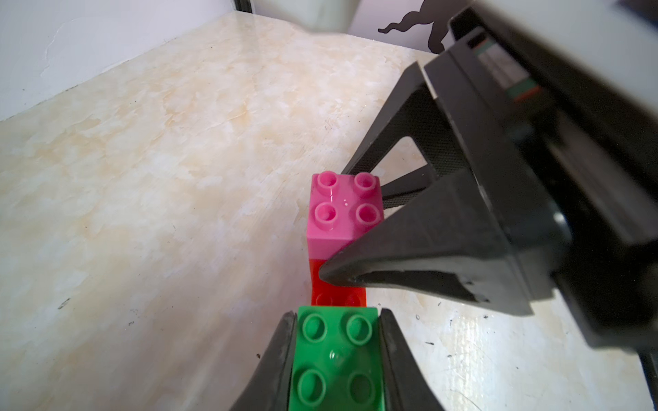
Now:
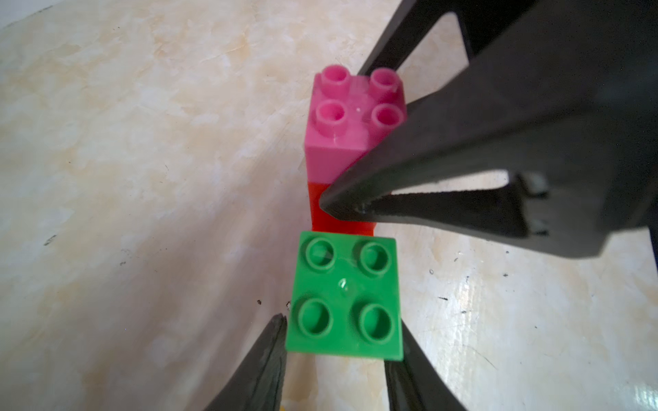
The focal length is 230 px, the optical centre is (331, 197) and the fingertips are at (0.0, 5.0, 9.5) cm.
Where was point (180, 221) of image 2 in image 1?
[185, 279]
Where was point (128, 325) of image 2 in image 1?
[134, 385]
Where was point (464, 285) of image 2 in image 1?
[448, 328]
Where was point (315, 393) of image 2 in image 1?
out of view
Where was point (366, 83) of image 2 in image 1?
[351, 182]
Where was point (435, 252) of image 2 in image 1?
[420, 298]
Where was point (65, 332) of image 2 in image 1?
[74, 396]
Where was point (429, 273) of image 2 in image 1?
[416, 318]
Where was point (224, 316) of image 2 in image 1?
[225, 372]
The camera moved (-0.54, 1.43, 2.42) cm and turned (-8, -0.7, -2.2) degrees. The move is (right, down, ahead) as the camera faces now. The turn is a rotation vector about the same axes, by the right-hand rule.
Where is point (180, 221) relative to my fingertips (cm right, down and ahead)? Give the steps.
Same point in image 1: (185, 279)
Lens distortion: small, but non-square pixels can throw off triangulation
Estimated depth ~ 17.4 cm
Right of the camera = (x - centre x) * depth / focal length = (180 - 331) * 17.4 / 230 = -11.4 cm
Down from the camera = (y - centre y) * depth / focal length = (221 - 197) * 17.4 / 230 = 1.8 cm
From the fingertips = (right, down, depth) - fingertips = (-11.4, 1.8, 17.4) - (0.0, 5.0, 9.5) = (-11.4, -3.2, 7.9) cm
Between the fingers? no
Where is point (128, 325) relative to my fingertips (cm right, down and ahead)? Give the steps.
Same point in image 1: (134, 385)
Lens distortion: small
Without the rotation = (134, 385) rotated by (8, 0.7, 2.2) degrees = (151, 329)
Disparity in x = 151 - 128 = 23 px
Pixels from centre = 151 - 331 = -180 px
Depth = (focal length * move right - pixels from centre * move ahead) / disparity = (230 * (-0.54) - (-180) * 2.42) / 23 = (-124.2 - (-435.6)) / 23 = 311.4 / 23 = 13.5 cm
Right of the camera ~ -11.9 cm
Down from the camera ~ 7.0 cm
From the fingertips = (right, down, depth) - fingertips = (-11.9, 7.0, 13.5) - (0.0, 5.0, 9.5) = (-11.9, 2.0, 4.0) cm
Between the fingers? no
